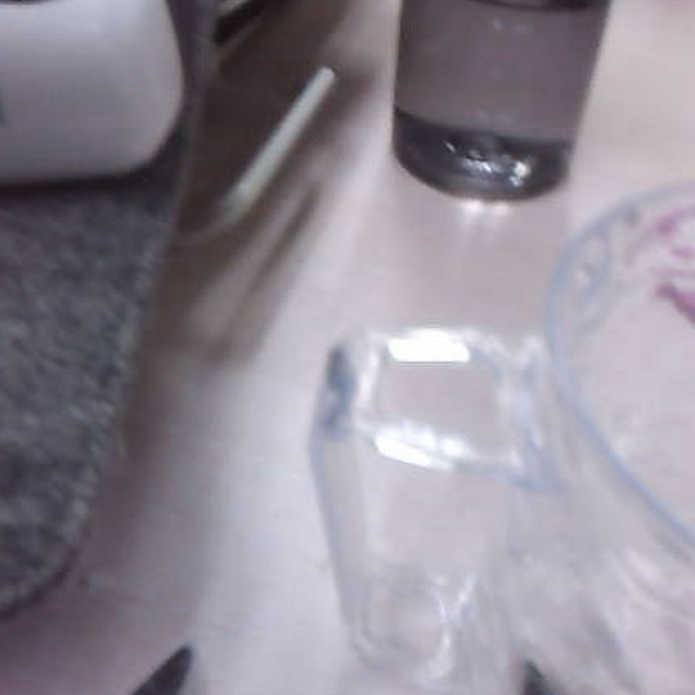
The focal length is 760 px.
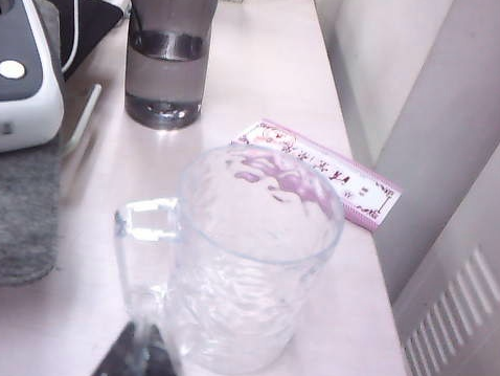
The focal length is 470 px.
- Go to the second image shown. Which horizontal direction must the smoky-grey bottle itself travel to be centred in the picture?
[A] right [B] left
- [A]
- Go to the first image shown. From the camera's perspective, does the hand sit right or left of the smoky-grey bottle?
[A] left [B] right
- [A]
